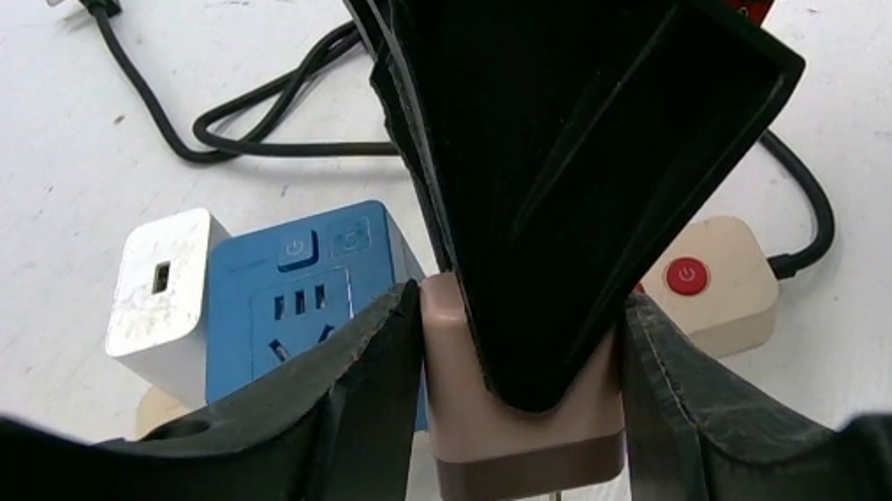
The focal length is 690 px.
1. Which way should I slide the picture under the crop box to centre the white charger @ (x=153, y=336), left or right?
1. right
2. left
1. right
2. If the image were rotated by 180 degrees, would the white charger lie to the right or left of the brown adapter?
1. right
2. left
1. right
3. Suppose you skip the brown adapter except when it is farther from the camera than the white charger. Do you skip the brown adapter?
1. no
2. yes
2. yes
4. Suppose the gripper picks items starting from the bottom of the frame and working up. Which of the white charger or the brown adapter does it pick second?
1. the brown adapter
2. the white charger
2. the white charger
